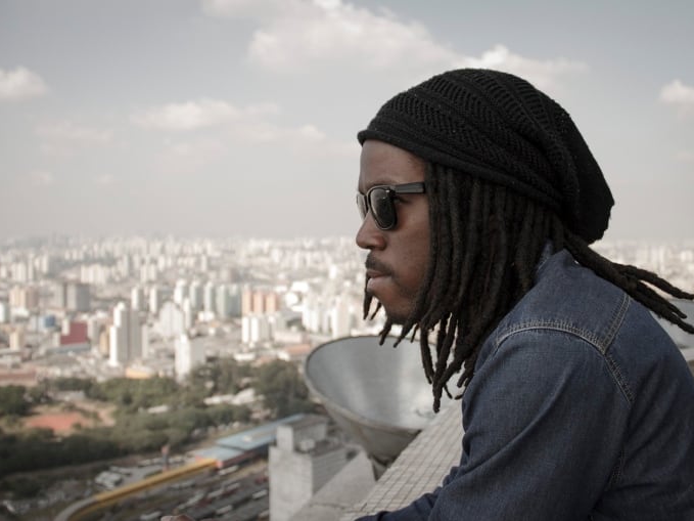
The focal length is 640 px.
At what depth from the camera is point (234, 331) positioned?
24.4 metres

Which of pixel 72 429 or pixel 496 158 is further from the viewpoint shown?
pixel 72 429

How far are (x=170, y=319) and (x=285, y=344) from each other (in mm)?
4167

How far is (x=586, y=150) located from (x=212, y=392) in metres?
16.8

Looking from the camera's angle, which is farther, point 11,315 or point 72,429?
point 11,315

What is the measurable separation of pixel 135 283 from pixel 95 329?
905cm

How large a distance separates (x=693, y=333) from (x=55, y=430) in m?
14.1

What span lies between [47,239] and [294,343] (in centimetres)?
1169

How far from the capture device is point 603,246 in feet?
85.1

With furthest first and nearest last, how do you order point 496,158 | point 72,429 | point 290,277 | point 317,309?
1. point 290,277
2. point 317,309
3. point 72,429
4. point 496,158

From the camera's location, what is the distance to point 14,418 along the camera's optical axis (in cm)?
1262

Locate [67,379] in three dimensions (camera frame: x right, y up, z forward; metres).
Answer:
(-6.55, -2.78, 14.84)

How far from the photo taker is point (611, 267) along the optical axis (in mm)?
796

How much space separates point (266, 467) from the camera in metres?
13.2

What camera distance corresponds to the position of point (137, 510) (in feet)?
35.0

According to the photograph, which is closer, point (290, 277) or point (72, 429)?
point (72, 429)

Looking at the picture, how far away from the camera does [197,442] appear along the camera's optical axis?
1367 centimetres

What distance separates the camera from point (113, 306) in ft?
74.4

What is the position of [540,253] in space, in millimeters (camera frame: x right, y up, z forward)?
(230, 9, 768)

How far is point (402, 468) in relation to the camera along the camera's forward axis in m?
2.15

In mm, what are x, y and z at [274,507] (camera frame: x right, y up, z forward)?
(-970, -3290, 8511)

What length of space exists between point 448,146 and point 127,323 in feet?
64.4

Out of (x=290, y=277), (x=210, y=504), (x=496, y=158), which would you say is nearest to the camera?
(x=496, y=158)
